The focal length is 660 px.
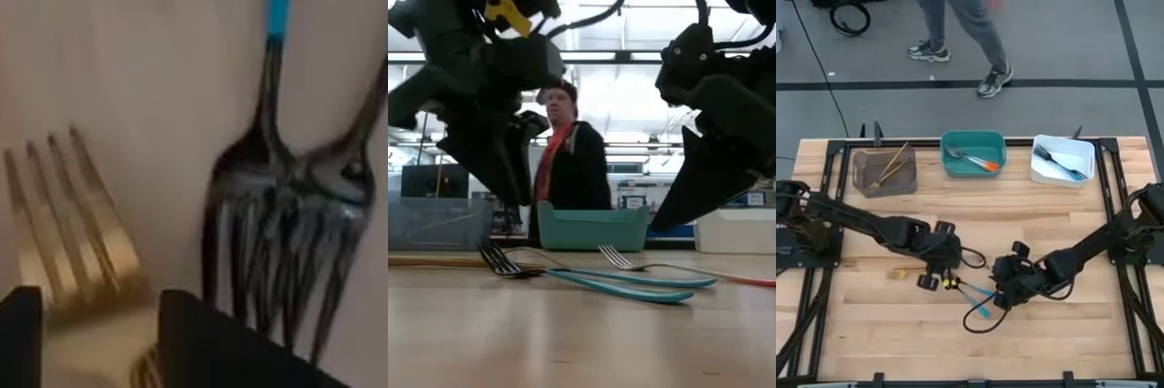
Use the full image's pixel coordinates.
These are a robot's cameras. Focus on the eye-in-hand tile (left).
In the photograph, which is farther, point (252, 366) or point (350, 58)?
point (350, 58)

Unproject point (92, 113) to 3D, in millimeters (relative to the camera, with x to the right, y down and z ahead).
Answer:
(-26, -20, 167)

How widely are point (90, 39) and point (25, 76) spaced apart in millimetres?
19

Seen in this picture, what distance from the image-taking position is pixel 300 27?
17.2 centimetres

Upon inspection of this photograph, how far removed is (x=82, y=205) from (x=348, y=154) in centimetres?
6.4

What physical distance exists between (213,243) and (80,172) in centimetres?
3.6

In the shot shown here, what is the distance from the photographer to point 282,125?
0.170m

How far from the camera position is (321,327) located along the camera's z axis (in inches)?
6.48

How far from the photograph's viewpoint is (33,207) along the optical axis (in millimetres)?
158

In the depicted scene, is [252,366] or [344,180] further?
[344,180]

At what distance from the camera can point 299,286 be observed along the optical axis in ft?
0.532

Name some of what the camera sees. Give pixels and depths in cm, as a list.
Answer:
- gold fork (78, 225): 15.3 cm

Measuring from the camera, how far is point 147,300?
0.496ft

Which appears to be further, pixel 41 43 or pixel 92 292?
pixel 41 43

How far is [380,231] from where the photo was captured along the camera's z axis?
17.0cm

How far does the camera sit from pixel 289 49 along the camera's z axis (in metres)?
0.172

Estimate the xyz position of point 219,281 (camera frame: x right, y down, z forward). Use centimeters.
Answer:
(0.5, 2.1, 16.3)

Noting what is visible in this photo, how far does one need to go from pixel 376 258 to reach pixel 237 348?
94 mm
